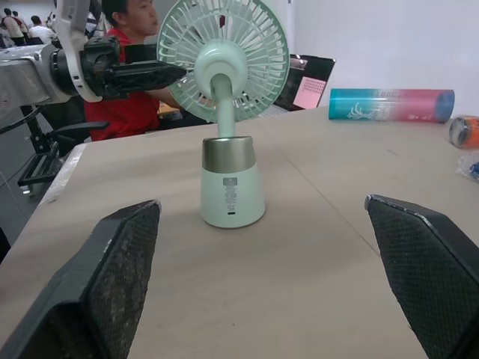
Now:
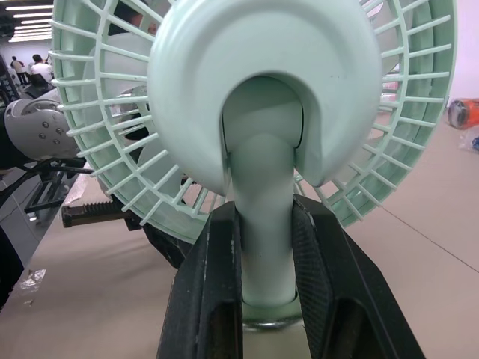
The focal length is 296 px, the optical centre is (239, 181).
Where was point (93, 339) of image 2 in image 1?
out of view
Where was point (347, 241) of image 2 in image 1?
on the gripper
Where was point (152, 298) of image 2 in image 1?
hidden
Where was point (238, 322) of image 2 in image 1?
on the gripper
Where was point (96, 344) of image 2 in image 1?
out of view
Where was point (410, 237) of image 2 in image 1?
hidden
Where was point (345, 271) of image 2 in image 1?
on the gripper
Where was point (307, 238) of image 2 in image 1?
on the gripper
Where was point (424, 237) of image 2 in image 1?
hidden
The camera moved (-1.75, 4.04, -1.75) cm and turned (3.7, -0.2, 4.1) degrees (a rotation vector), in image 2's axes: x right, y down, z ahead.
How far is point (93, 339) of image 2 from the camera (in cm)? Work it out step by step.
Match in image 1: out of view, so can't triangulate
Estimated depth ≈ 22.1 cm
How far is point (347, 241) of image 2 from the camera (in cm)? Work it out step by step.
Match in image 1: it moves with the camera, so can't triangulate
Estimated depth ≈ 6.7 cm
